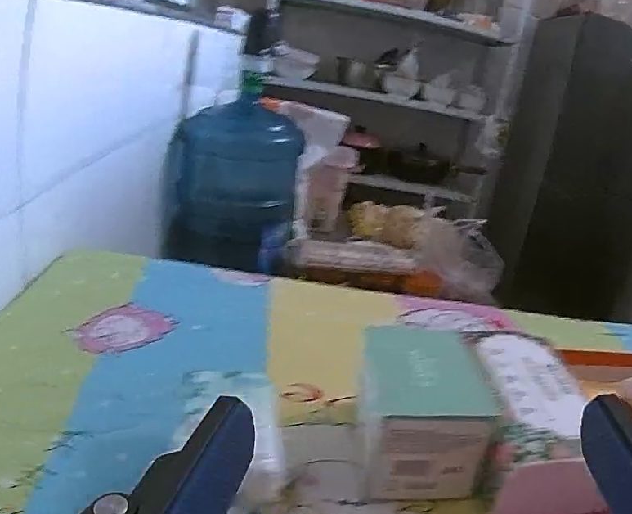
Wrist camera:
**Is the teal box at (426, 398) nearer the camera than the point at (618, 269) is? Return a boolean.**
True

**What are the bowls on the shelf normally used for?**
Holding or serving food

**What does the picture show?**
A gripper reaches over a colourful cloth-covered surface with small boxes on it, in front of cluttered shelves.

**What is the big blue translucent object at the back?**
A large water bottle

